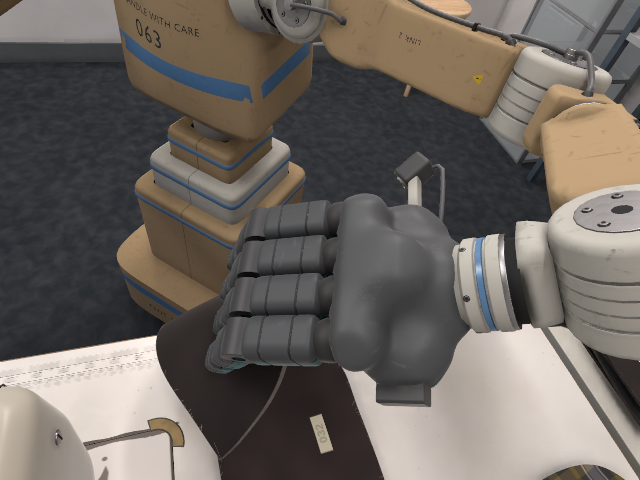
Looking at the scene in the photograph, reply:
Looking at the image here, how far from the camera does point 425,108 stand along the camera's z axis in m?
2.392

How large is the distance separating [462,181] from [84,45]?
1.998 meters

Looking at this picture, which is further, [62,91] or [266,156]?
[62,91]

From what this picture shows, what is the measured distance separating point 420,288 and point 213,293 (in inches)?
40.57

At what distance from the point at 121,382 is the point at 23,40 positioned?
232.5 cm

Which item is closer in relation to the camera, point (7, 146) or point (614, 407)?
point (614, 407)

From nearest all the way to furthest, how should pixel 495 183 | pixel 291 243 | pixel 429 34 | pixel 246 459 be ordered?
1. pixel 291 243
2. pixel 246 459
3. pixel 429 34
4. pixel 495 183

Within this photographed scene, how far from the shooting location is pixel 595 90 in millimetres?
439

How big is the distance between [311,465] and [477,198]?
1.725 m

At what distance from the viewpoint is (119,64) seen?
226.0 centimetres

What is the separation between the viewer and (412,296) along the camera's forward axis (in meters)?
0.248

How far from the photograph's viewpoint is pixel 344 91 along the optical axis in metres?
2.392

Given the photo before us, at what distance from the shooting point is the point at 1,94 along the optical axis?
1965mm

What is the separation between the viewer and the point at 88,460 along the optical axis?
0.929 ft

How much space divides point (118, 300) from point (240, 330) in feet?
4.109

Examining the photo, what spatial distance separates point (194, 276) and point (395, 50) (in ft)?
2.853

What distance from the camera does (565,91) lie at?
1.343ft

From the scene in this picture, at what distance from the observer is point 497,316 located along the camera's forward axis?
242mm

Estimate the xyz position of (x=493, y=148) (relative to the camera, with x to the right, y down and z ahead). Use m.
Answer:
(0.902, -0.476, 2.225)

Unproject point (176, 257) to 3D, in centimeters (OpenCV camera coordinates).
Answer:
(-39.9, 4.9, 118.9)

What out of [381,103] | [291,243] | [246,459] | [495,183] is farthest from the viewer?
[381,103]

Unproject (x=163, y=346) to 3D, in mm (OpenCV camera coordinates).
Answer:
(-149, 101, 406)

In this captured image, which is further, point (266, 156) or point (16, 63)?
point (16, 63)
